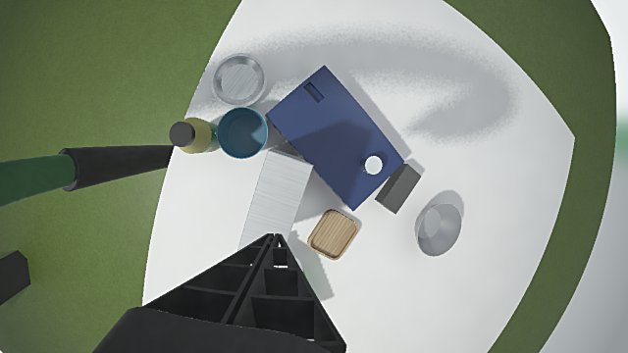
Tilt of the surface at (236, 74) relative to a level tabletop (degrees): 0°
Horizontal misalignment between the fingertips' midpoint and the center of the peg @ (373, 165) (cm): 14.6 centimeters
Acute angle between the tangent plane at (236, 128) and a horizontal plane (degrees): 1°
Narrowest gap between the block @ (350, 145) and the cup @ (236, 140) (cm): 0.5 centimeters
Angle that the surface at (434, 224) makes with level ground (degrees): 1°
